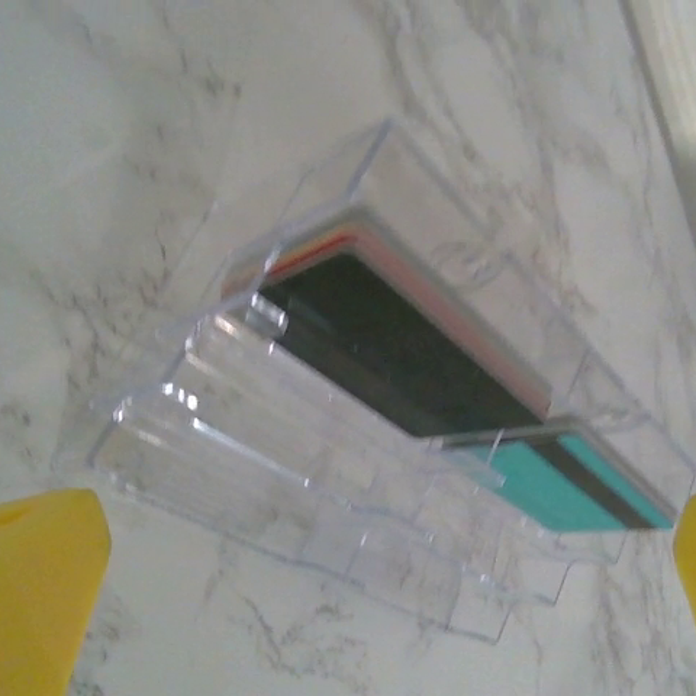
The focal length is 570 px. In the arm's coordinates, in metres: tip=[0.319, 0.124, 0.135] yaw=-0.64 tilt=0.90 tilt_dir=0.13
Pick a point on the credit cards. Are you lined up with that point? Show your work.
Credit cards: at (402, 341)
Where the gripper would land, going straight down: (142, 449)
Gap right in the picture ≈ 0.036 m
Gap up in the picture ≈ 0.034 m
Picture right, in the arm's axes = (cos(yaw), sin(yaw)) = (cos(-0.64), sin(-0.64)) = (0.802, -0.597)
Picture up, in the arm's axes = (-sin(yaw), cos(yaw)) = (0.597, 0.802)
Move = gap right * picture right + gap up * picture up = 0.036 * (0.802, -0.597) + 0.034 * (0.597, 0.802) = (0.049, 0.006) m
Goal = tip + move = (0.319, 0.124) + (0.049, 0.006) = (0.368, 0.130) m
Length of the move = sqrt(0.049^2 + 0.006^2) = 0.049 m
Lined up (within 0.02 m)? 0.049 >= 0.02, so no
